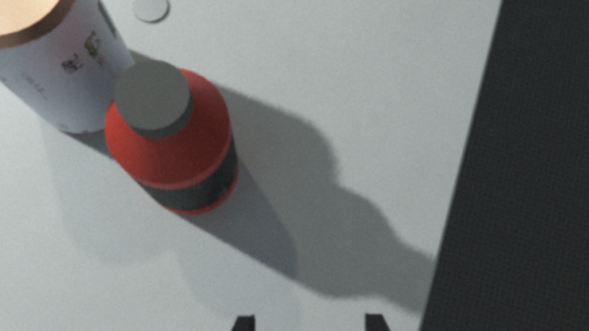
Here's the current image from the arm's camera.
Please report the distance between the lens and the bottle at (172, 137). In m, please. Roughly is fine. 0.24
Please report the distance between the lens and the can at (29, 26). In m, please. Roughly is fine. 0.23
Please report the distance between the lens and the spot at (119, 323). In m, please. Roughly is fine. 0.32
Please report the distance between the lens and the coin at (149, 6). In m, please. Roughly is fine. 0.37
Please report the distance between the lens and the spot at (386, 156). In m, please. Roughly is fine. 0.35
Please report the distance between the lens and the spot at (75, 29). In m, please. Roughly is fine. 0.25
